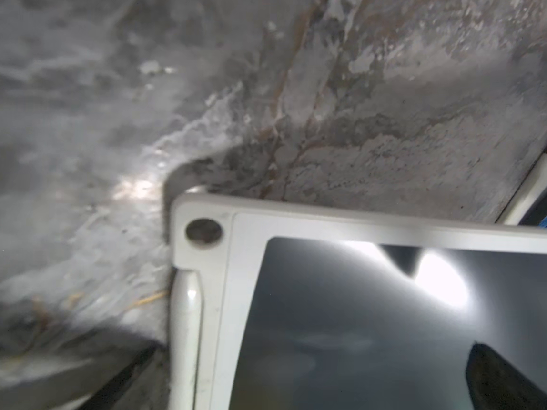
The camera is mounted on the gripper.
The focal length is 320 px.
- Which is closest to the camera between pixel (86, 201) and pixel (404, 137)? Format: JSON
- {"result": "pixel (86, 201)"}
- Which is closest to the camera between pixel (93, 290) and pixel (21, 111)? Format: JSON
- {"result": "pixel (21, 111)"}
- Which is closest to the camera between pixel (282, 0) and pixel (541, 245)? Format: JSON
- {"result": "pixel (282, 0)"}
